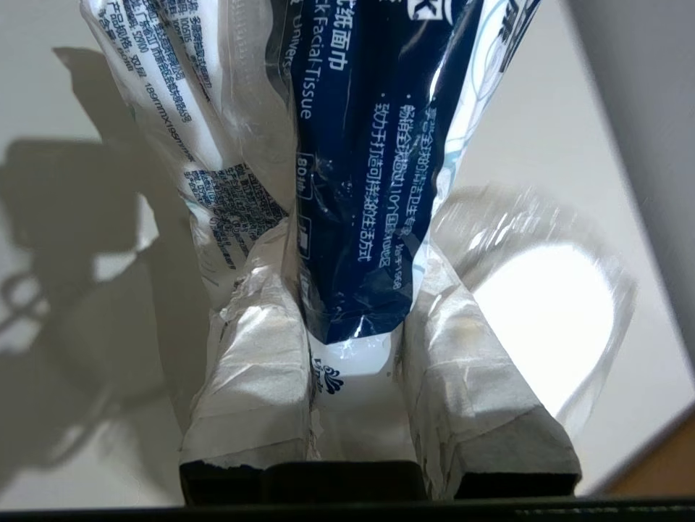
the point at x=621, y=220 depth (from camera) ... 33 centimeters
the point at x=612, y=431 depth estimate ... 33 centimeters
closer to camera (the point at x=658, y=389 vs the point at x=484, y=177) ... the point at x=484, y=177
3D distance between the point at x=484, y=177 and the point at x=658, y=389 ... 21 centimeters
